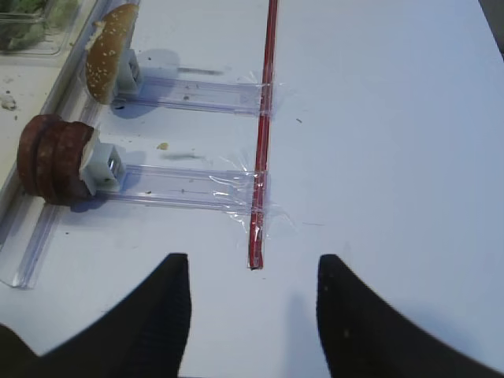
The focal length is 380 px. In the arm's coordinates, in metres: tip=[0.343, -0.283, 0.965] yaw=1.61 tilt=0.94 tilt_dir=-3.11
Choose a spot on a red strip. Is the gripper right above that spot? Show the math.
Red strip: pixel (266, 96)
Spot straight below the gripper: (249, 358)
Error right in the picture ≈ 0.016 m
Error up in the picture ≈ 0.244 m
Picture right, in the arm's axes = (cos(yaw), sin(yaw)) = (cos(1.61), sin(1.61)) = (-0.039, 0.999)
Picture up, in the arm's axes = (-sin(yaw), cos(yaw)) = (-0.999, -0.039)
Move = error right * picture right + error up * picture up = 0.016 * (-0.039, 0.999) + 0.244 * (-0.999, -0.039) = (-0.244, 0.006) m
Target = tip + move = (0.343, -0.283) + (-0.244, 0.006) = (0.099, -0.277) m
Length of the move = sqrt((-0.244)^2 + 0.006^2) = 0.244 m
Lined up (within 0.02 m)? 0.244 >= 0.02, so no
